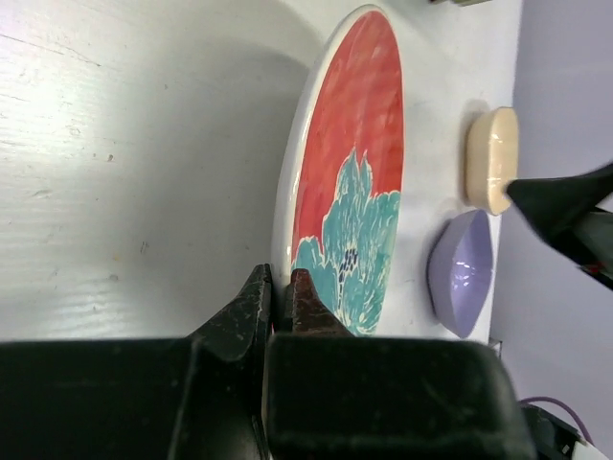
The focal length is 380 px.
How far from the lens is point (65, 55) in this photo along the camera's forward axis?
15.2cm

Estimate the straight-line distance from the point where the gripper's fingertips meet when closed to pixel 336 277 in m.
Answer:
0.093

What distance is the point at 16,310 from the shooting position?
0.149m

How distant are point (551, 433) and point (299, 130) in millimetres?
491

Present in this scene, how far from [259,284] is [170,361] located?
81 mm

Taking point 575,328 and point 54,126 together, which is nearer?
point 54,126

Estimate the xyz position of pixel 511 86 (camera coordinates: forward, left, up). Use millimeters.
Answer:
(636, -363, 251)

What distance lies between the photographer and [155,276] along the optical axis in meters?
0.191

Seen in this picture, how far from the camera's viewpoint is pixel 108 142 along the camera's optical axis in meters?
0.168

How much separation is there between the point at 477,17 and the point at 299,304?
0.546 meters

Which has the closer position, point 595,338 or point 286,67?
point 286,67

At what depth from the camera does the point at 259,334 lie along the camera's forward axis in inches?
3.28

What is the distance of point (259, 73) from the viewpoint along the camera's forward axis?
0.748ft

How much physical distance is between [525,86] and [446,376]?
814mm

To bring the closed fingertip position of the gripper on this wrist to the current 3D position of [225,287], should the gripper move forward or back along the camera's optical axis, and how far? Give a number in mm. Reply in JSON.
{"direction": "forward", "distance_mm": 76}

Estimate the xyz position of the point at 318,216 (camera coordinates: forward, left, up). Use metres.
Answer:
(0.195, -0.010, 0.009)

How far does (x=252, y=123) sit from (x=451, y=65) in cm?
32.5

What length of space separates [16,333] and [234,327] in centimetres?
11.9

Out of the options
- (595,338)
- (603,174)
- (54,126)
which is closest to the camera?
(54,126)

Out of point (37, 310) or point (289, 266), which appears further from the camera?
point (37, 310)

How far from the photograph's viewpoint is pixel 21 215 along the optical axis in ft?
0.481

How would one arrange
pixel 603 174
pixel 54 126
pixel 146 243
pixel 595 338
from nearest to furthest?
pixel 54 126 → pixel 146 243 → pixel 603 174 → pixel 595 338

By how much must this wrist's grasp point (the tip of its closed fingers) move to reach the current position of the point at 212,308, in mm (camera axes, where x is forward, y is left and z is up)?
(70, 46, -27)

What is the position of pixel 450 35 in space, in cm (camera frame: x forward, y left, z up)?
(43.2, -17.6, 22.9)

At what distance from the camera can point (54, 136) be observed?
152mm

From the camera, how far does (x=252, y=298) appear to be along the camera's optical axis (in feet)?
0.348

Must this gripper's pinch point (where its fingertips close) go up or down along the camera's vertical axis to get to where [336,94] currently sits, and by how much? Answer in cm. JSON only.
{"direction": "up", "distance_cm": 8.4}
